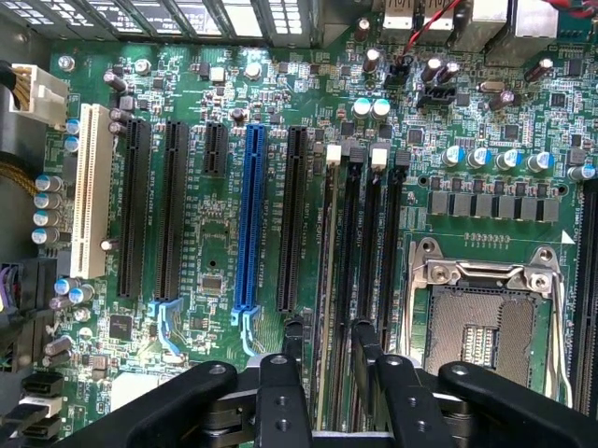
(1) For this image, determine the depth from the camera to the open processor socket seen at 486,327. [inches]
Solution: 7.0 in
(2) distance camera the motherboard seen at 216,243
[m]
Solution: 0.188 m
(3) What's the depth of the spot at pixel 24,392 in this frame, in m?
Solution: 0.189 m
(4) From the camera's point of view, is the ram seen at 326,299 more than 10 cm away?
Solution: Yes
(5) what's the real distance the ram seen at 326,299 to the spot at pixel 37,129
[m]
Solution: 0.174 m
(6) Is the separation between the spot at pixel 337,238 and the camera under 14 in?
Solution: Yes
